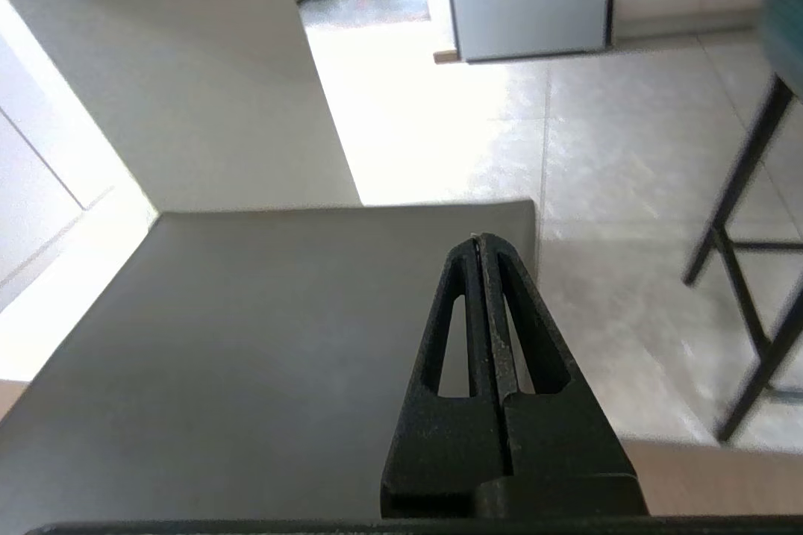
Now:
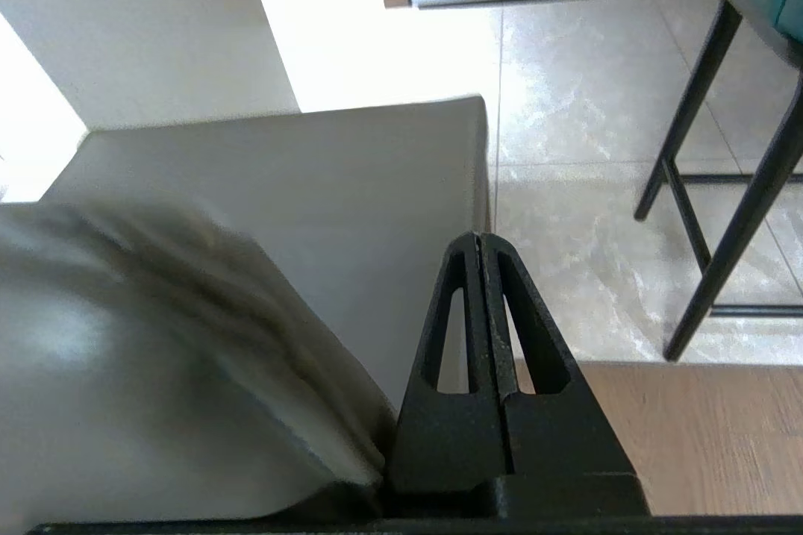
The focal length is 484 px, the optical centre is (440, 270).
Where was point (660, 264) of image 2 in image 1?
[712, 334]
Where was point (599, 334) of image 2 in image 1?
[644, 409]
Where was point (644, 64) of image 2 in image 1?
[695, 119]
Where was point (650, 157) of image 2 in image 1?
[701, 217]
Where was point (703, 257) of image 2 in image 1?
[756, 329]
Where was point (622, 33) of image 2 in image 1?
[672, 87]
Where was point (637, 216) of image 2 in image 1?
[687, 281]
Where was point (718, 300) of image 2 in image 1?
[776, 377]
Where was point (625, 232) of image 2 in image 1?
[674, 297]
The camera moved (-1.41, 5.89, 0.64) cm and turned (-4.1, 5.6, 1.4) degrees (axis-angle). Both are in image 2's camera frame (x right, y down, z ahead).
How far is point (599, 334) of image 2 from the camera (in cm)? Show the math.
Match in image 1: (644, 409)
Lens distortion: small
Corrected for the turn = (644, 409) rotated by (4.1, -5.6, -1.4) degrees = (590, 364)
Shift in y = 364 - 334 = 30 px
Pixels from centre = 364 - 270 = 94 px
Depth = (focal length × move down - pixels from centre × move ahead) / shift = (484 × 5.89 - 94 × 0.64) / 30 = (2850.76 - 60.16) / 30 = 2790.6 / 30 = 93.0 cm
